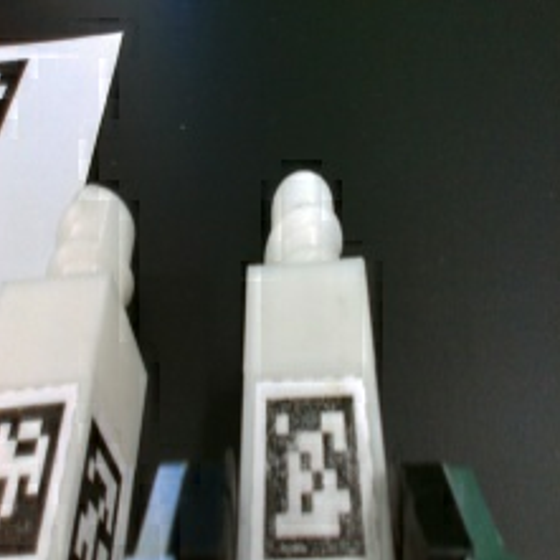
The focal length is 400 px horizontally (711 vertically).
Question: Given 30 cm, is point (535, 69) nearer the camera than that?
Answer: Yes

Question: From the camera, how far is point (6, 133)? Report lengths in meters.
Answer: 0.18

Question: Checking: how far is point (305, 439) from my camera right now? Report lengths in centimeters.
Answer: 8

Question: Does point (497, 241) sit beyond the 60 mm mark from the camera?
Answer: Yes

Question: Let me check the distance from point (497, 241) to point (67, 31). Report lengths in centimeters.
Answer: 21

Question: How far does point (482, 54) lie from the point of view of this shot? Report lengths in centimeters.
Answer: 18

